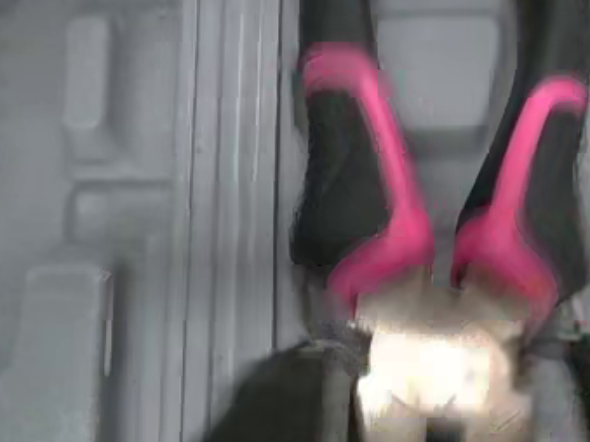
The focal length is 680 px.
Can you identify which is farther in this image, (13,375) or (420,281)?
(13,375)

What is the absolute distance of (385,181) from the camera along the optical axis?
0.100 m

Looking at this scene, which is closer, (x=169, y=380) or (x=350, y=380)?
(x=350, y=380)

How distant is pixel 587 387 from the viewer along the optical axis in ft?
0.293

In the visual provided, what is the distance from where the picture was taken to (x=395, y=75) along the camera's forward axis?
139 mm

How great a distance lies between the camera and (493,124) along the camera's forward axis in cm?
13.3

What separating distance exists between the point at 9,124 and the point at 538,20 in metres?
0.106

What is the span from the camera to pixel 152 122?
0.144m

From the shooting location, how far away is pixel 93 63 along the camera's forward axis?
0.485ft

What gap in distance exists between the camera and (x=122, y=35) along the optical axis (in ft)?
0.492

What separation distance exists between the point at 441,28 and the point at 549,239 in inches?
2.41

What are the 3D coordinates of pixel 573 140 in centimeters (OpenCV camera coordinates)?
(4.3, -1.3, 10.4)

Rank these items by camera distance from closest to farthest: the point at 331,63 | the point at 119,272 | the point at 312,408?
the point at 312,408 < the point at 331,63 < the point at 119,272

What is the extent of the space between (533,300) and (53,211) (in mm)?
95

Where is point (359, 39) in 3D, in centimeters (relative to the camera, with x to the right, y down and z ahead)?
(1.1, -2.9, 11.3)

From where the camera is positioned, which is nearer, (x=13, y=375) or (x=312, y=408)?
(x=312, y=408)

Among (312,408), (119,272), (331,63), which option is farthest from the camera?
(119,272)

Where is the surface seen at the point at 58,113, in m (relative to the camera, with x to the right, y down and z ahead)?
(-0.047, -0.021, 0.148)

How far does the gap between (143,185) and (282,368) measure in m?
0.065

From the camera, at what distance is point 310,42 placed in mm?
117

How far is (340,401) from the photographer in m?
0.091

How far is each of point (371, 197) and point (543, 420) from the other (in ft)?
0.172

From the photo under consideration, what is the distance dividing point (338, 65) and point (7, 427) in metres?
0.086
